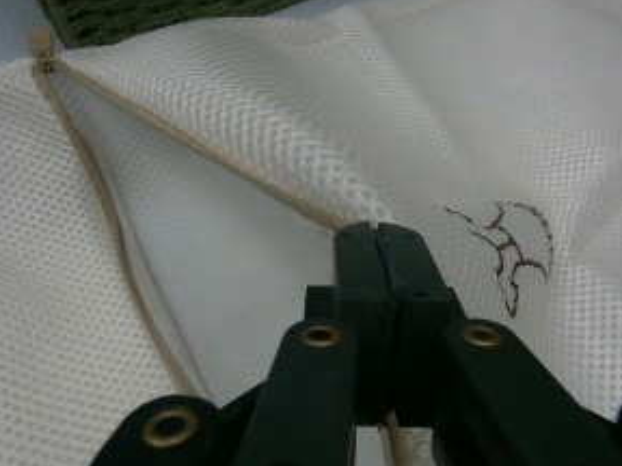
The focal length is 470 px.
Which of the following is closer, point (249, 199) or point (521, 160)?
point (249, 199)

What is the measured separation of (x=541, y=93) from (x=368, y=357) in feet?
0.793

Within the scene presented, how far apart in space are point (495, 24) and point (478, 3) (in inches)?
1.05

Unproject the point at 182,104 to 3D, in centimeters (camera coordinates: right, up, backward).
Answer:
(-4.9, 4.9, -18.1)

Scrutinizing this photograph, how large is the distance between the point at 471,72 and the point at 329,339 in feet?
0.817

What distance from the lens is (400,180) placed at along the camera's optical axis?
0.227 meters

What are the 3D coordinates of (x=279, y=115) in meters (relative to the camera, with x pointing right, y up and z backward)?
(-0.011, 0.042, -0.167)

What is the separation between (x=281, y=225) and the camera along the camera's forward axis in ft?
0.656

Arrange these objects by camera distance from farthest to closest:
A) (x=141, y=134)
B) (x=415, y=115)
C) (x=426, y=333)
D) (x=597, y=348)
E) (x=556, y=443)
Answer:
(x=415, y=115) > (x=141, y=134) > (x=597, y=348) > (x=426, y=333) > (x=556, y=443)

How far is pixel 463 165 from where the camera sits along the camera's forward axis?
236 millimetres

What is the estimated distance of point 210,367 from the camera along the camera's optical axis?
0.180m

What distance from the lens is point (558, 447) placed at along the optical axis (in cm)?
5.0

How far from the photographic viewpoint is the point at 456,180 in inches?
9.05

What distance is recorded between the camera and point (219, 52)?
0.206 meters

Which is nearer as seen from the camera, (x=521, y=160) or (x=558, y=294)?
(x=558, y=294)

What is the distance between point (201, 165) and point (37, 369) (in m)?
0.101

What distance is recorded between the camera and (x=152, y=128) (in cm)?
20.5

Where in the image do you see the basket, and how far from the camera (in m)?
[158,1], 0.273 m
